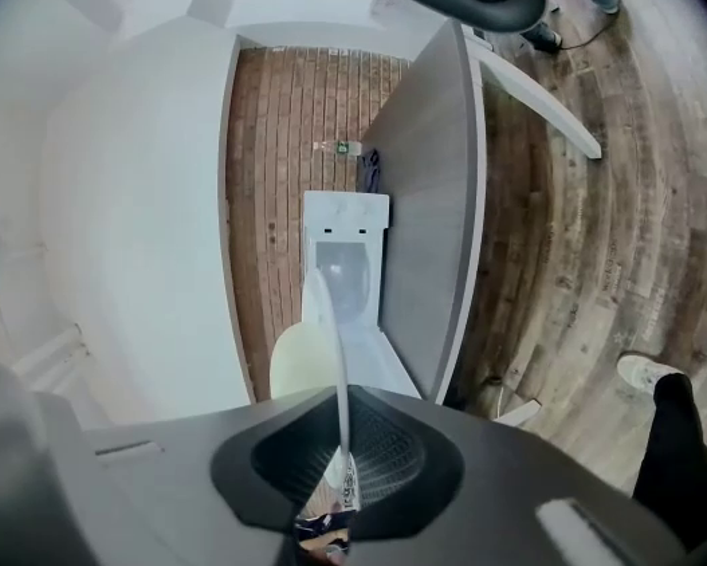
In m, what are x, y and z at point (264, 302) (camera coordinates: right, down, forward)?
(-0.507, 0.110, 1.096)

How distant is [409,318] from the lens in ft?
1.624

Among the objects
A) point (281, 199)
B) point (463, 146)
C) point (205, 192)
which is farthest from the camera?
point (281, 199)

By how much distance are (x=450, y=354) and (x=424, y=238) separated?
0.250 meters

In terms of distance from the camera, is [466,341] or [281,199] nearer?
[281,199]

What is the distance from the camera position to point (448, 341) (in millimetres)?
361

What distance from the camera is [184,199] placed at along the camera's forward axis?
2.451ft

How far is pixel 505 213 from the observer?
0.935 m

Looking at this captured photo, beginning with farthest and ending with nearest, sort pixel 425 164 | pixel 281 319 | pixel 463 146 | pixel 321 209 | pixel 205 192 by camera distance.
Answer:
pixel 281 319
pixel 205 192
pixel 321 209
pixel 425 164
pixel 463 146

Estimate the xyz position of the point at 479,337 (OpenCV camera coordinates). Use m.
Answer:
(0.796, 0.336, 1.136)

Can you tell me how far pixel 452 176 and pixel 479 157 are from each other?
0.056 m

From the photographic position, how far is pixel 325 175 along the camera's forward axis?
0.970 metres

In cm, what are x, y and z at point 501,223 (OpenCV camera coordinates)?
(81.9, -33.7, 96.9)

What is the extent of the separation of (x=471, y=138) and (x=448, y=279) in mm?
247

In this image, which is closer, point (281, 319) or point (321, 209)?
point (321, 209)

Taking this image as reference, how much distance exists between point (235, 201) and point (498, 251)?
1.446 metres

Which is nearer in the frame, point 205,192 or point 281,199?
point 205,192

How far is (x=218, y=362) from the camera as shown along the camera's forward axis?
39.56 inches

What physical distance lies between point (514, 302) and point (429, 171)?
36.27 inches

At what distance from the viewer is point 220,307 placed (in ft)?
3.034

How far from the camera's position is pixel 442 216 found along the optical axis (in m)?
0.362

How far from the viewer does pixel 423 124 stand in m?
0.385

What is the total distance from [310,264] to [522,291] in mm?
1023
